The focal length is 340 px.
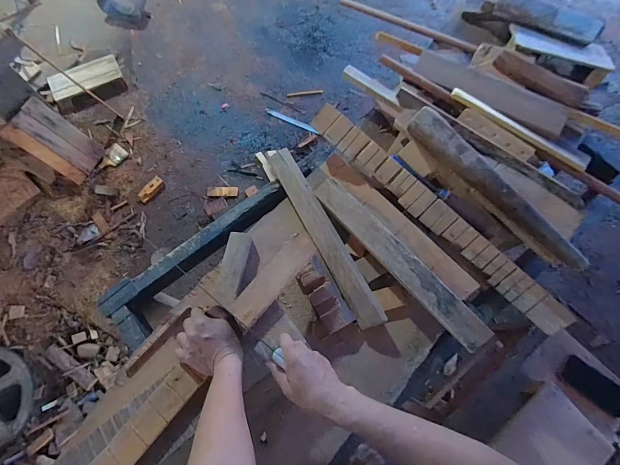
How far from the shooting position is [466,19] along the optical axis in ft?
3.198

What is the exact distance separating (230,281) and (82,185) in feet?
3.761

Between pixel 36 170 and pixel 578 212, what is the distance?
178.8 centimetres

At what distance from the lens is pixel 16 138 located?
48.14 inches

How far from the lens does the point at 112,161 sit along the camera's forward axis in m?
1.442

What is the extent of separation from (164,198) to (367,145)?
1.055m

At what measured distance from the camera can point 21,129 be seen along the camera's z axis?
1.216 metres

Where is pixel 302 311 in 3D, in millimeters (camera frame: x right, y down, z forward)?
(-19, 156, 680)

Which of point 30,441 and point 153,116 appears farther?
point 153,116

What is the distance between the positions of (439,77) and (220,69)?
1.183 meters

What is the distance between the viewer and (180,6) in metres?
1.838

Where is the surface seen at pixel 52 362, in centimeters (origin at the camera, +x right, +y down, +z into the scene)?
(-97.1, 48.7, 119.5)

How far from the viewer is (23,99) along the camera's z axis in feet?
3.985

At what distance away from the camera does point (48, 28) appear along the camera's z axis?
1665 millimetres

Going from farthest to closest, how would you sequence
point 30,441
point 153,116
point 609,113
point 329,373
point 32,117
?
point 609,113, point 153,116, point 32,117, point 30,441, point 329,373

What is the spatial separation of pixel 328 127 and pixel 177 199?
3.167 feet

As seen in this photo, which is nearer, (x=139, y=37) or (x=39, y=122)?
(x=39, y=122)

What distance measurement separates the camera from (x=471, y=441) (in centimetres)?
41.4

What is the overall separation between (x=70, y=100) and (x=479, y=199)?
5.902 ft

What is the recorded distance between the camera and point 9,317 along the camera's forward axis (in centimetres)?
119.8

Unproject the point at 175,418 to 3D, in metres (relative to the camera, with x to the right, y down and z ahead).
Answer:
(-0.212, 0.288, 0.512)

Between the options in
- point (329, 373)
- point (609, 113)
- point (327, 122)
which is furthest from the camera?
point (609, 113)
